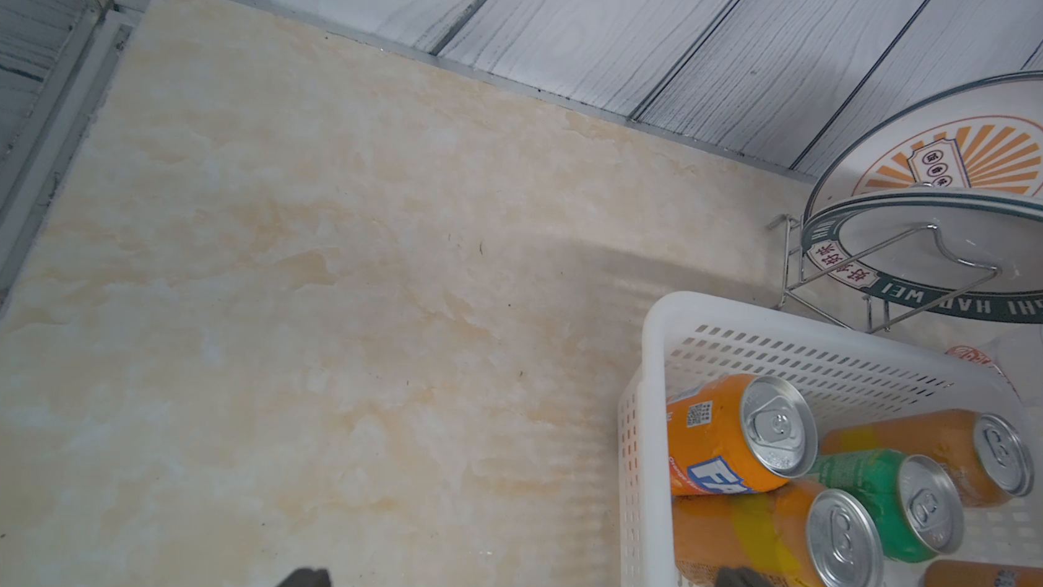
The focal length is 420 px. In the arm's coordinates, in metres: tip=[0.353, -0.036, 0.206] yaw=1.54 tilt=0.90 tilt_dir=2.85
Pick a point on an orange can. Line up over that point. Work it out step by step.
Orange can: pixel (741, 431)
Where the gripper would land: (415, 539)
Offset right in the picture: about 0.154 m
Offset up in the picture: about 0.051 m
Picture right, in the arm's axes = (cos(yaw), sin(yaw)) = (cos(1.54), sin(1.54)) = (0.031, 1.000)
Picture up, in the arm's axes = (-sin(yaw), cos(yaw)) = (-1.000, 0.031)
Move = offset right * picture right + offset up * picture up = 0.154 * (0.031, 1.000) + 0.051 * (-1.000, 0.031) = (-0.046, 0.156) m
New position = tip + move = (0.353, -0.036) + (-0.046, 0.156) = (0.307, 0.120) m
Distance to move = sqrt((-0.046)^2 + 0.156^2) = 0.163 m
Already lined up (within 0.02 m)? 0.163 >= 0.02, so no
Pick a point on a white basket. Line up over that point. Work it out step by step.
White basket: pixel (861, 377)
Where the gripper would land: (415, 539)
Offset right in the picture: about 0.328 m
Offset up in the picture: about 0.107 m
Picture right, in the arm's axes = (cos(yaw), sin(yaw)) = (cos(1.54), sin(1.54)) = (0.031, 1.000)
Picture up, in the arm's axes = (-sin(yaw), cos(yaw)) = (-1.000, 0.031)
Move = offset right * picture right + offset up * picture up = 0.328 * (0.031, 1.000) + 0.107 * (-1.000, 0.031) = (-0.097, 0.331) m
New position = tip + move = (0.353, -0.036) + (-0.097, 0.331) = (0.256, 0.295) m
Distance to move = sqrt((-0.097)^2 + 0.331^2) = 0.345 m
Already lined up (within 0.02 m)? 0.345 >= 0.02, so no
